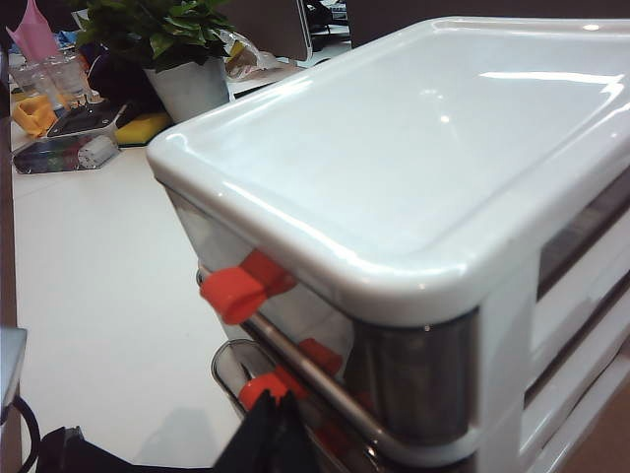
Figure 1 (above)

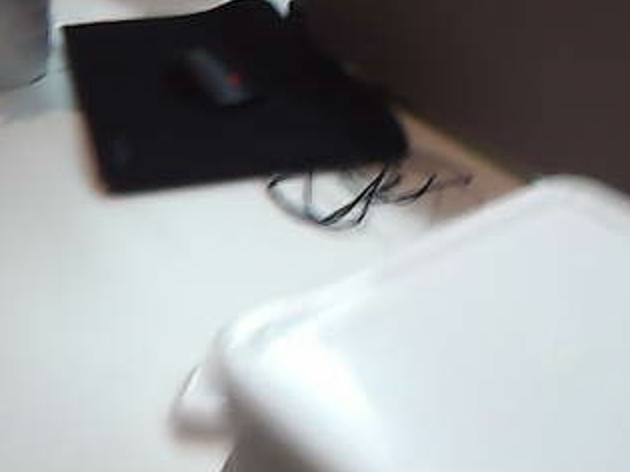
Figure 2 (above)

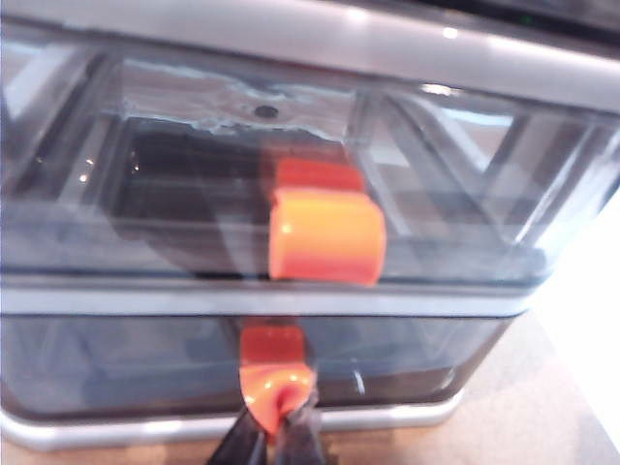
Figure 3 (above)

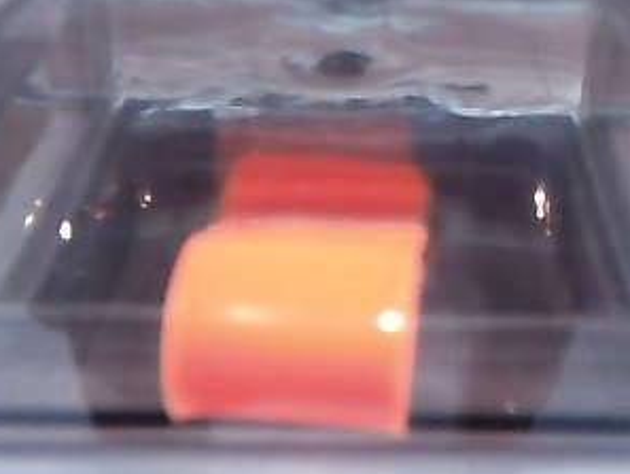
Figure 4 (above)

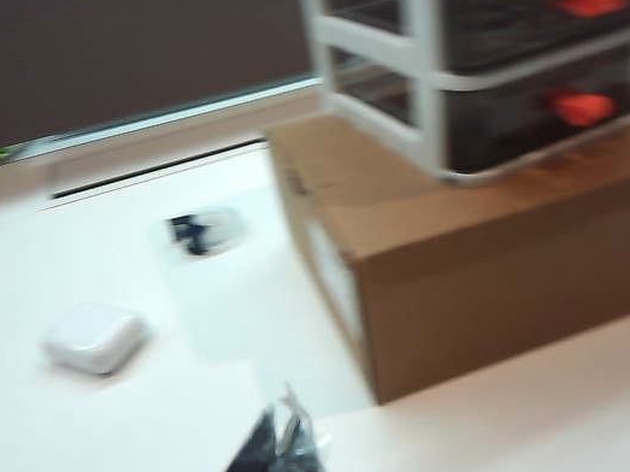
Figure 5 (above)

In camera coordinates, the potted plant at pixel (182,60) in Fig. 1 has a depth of 76.6 cm.
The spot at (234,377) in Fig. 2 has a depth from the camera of 25.5 cm.
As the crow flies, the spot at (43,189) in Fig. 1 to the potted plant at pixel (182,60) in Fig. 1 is 33.7 cm.
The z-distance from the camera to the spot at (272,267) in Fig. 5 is 38.4 cm.
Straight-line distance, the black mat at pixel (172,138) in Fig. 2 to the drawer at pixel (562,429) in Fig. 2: 63.7 cm.
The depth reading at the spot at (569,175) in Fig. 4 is 8.1 cm.
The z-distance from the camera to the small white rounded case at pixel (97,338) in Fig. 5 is 31.6 cm.
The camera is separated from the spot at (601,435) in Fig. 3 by 25.4 cm.
